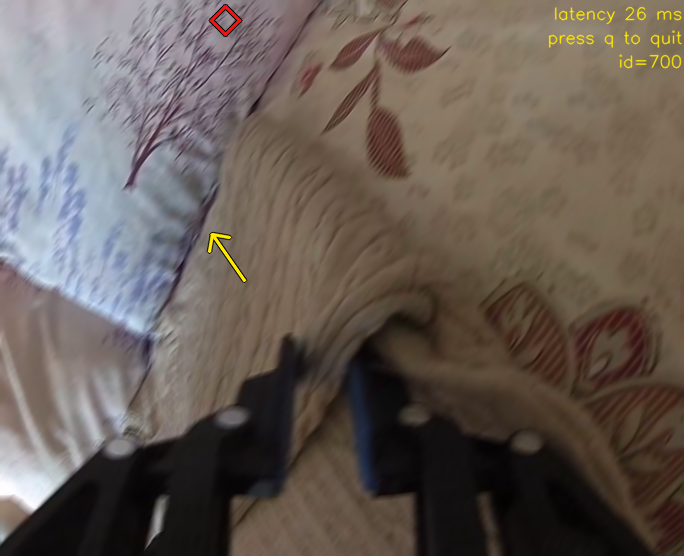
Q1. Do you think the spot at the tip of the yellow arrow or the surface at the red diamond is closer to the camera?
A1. The surface at the red diamond

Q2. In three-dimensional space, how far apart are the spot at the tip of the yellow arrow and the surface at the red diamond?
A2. Approximately 0.13 m

